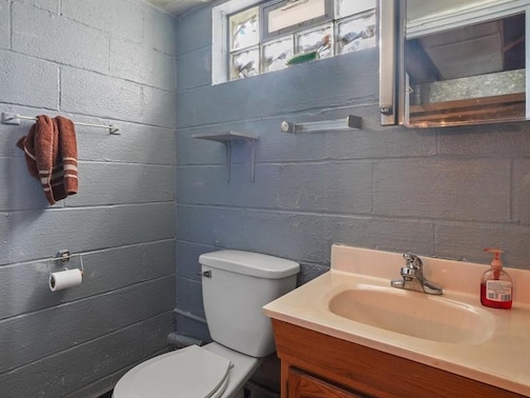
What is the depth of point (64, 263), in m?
1.550
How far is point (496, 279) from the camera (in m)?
1.043
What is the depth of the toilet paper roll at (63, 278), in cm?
148.6
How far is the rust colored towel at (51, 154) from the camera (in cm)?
142.6
